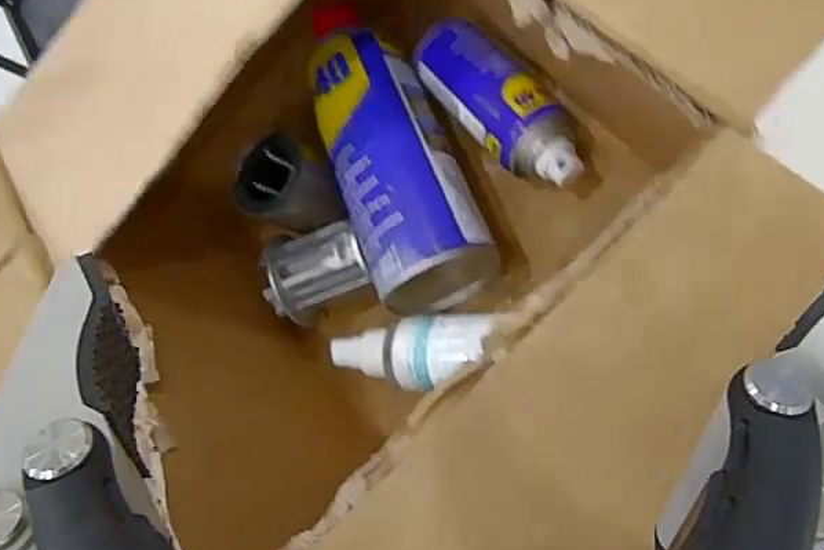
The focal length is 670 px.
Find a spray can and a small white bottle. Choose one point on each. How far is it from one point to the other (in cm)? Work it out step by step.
Spray can: pixel (471, 76), depth ~ 35.3 cm
Small white bottle: pixel (416, 353), depth ~ 33.1 cm
Gap in the image plane ~ 14.4 cm
Depth gap = 35.3 - 33.1 = 2.2 cm
Straight-line distance = sqrt(gap in the image plane**2 + depth gap**2) = sqrt(14.4**2 + 2.2**2) = 14.6 cm
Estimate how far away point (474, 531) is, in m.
0.192
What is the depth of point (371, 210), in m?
0.337
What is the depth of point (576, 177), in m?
0.336
